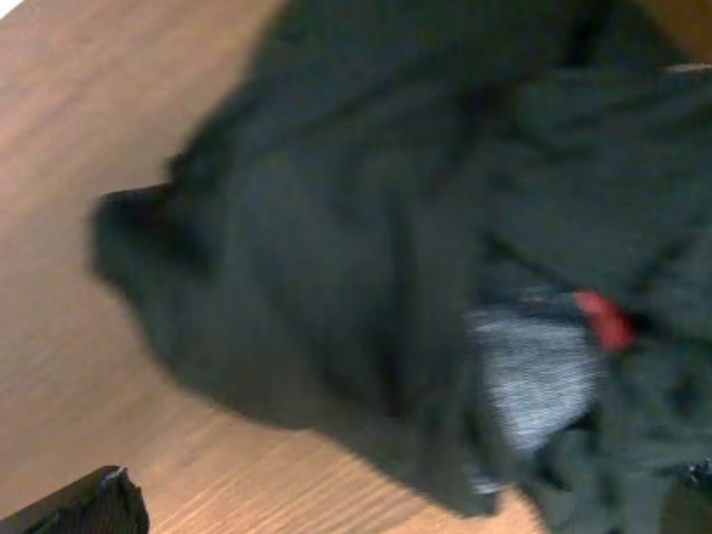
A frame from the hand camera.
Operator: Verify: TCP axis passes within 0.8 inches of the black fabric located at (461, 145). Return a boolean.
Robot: false
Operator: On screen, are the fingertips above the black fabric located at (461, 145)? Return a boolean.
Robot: false
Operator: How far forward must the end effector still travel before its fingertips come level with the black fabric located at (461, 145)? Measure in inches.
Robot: 4.7 inches
